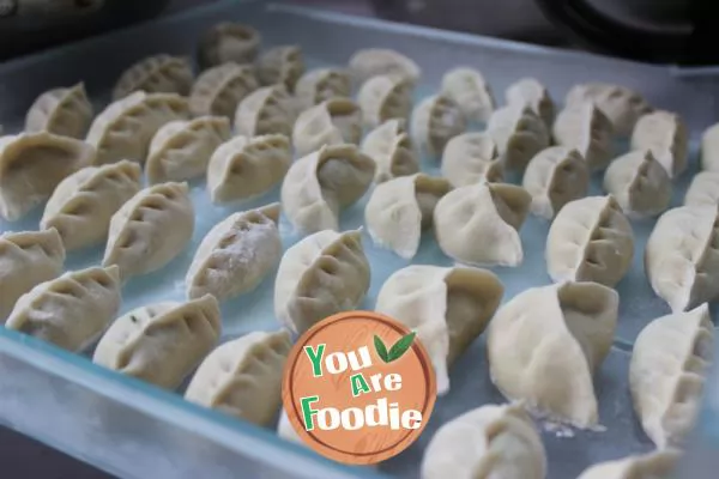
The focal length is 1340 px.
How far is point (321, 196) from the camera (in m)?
0.788
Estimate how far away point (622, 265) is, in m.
0.736
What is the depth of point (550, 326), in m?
0.629
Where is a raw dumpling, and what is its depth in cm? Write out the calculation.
Pixel: (671, 374)
Edge pixels: (657, 446), (683, 313)
Size in the image = sqrt((683 - 657)^2 + (446 - 313)^2) = 136 px
Actual size ≈ 6.3 cm
Depth = focal length * actual size / size in the image = 1340 * 6.3 / 136 = 62.1 cm
